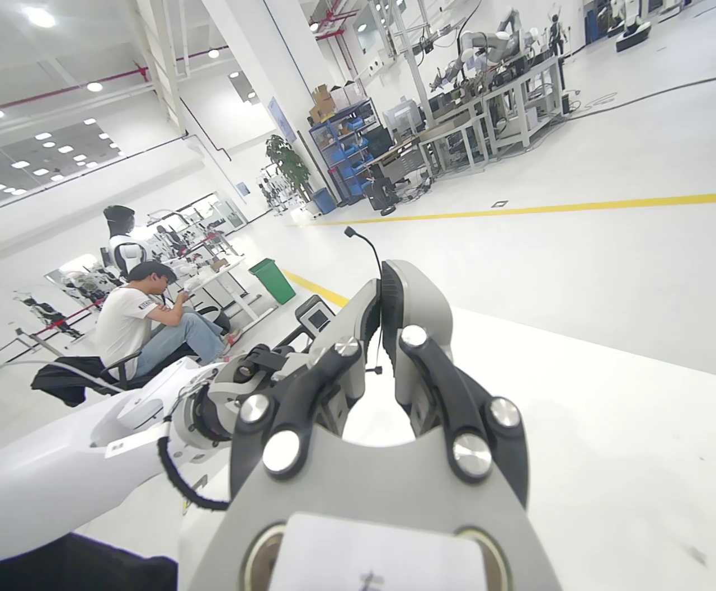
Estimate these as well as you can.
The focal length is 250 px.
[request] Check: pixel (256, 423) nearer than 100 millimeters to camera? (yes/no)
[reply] Yes.
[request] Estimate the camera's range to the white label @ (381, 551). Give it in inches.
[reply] Approximately 1.7 inches.
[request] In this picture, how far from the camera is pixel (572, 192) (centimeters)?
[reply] Approximately 196.3 centimeters.
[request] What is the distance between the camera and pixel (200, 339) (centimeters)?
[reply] Approximately 191.2 centimeters.
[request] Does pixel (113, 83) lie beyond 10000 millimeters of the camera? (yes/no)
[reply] No.
